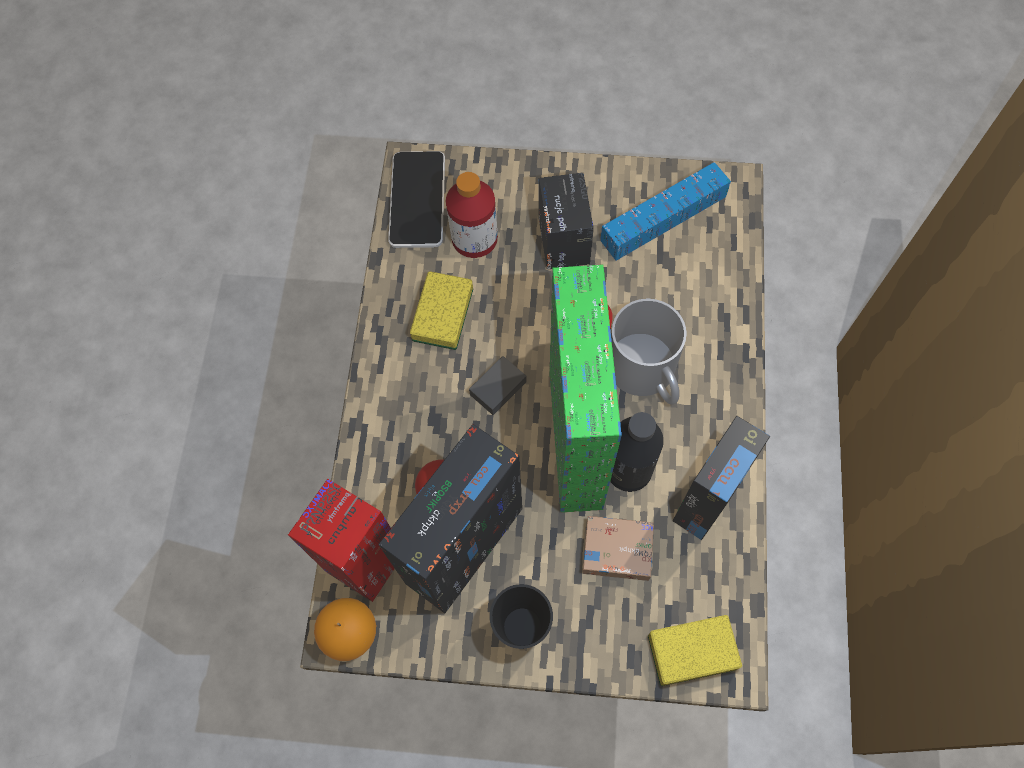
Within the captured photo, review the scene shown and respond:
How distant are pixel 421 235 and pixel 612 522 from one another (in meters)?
0.485

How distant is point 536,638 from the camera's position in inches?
44.97

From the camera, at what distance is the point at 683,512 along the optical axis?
3.740 feet

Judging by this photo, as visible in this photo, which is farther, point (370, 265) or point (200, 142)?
point (200, 142)

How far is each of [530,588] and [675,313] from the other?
1.253 feet

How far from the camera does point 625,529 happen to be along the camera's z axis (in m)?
1.165

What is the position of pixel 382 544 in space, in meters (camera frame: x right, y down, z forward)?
(-0.130, 0.162, 0.971)

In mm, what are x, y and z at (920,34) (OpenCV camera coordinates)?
(951, -814, 2245)

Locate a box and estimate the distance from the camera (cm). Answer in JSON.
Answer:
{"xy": [565, 220], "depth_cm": 124.9}

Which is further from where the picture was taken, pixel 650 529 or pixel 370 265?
pixel 370 265

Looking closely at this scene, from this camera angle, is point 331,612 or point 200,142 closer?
point 331,612

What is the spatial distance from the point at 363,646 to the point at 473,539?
191 millimetres

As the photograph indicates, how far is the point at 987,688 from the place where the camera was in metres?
1.176

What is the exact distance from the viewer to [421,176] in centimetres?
138.6

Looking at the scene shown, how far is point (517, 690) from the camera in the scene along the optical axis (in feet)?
5.634

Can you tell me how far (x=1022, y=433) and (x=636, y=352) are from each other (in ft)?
1.540

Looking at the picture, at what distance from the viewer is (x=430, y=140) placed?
2.167m

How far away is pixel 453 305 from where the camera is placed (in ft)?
4.218
